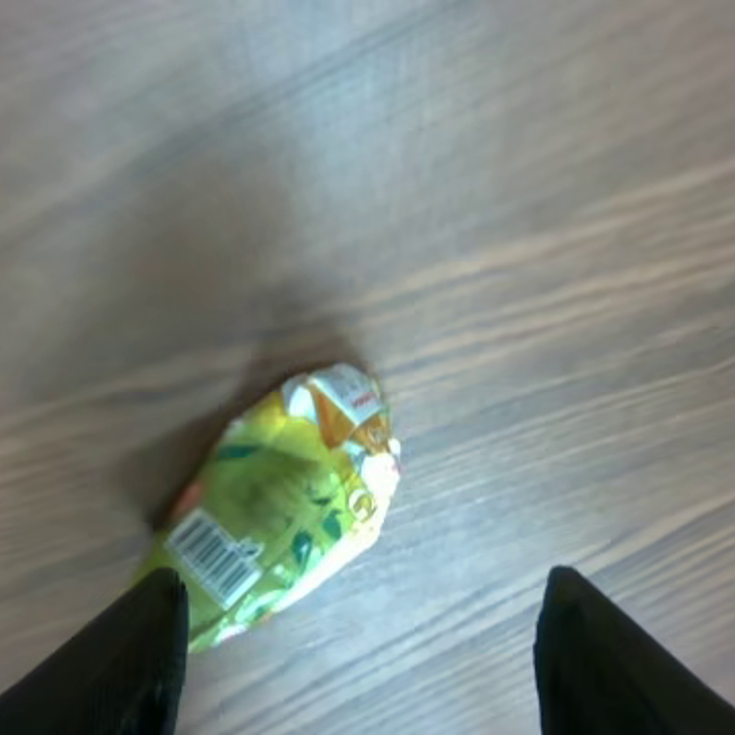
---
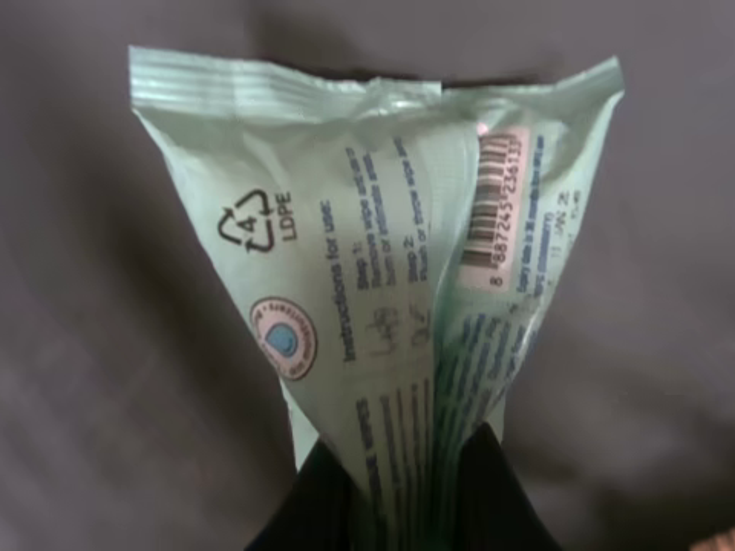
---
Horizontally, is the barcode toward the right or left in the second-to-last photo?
Left.
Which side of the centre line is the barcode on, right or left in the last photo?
Right.
